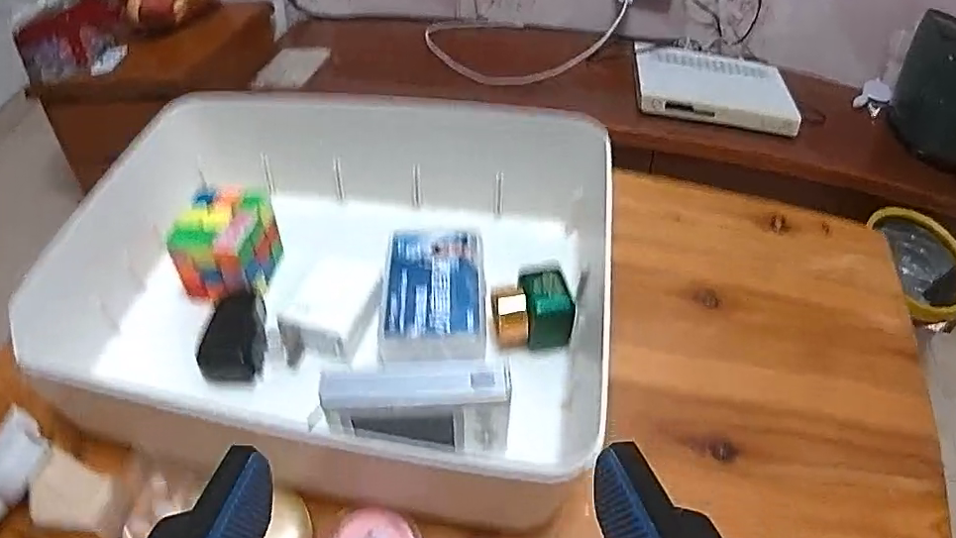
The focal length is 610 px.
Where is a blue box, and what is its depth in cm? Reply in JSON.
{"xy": [433, 294], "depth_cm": 33.7}
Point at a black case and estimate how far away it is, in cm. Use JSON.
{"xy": [233, 341], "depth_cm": 33.2}
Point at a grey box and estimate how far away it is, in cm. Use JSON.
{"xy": [416, 400], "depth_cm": 26.8}
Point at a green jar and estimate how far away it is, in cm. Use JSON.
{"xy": [540, 307], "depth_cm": 32.3}
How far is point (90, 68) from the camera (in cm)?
106.2
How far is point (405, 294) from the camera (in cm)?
33.8
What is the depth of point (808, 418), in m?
0.308
